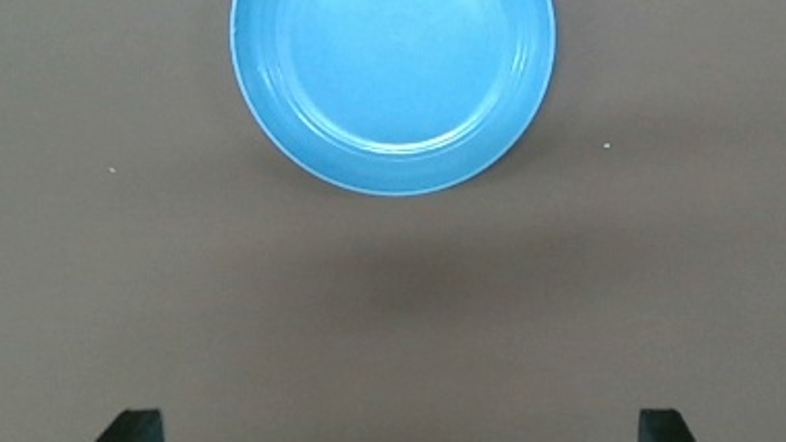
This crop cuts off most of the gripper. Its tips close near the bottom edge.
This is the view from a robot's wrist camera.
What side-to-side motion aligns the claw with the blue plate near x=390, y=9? 3.0 centimetres left.
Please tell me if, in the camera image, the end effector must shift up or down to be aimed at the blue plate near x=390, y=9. Up.
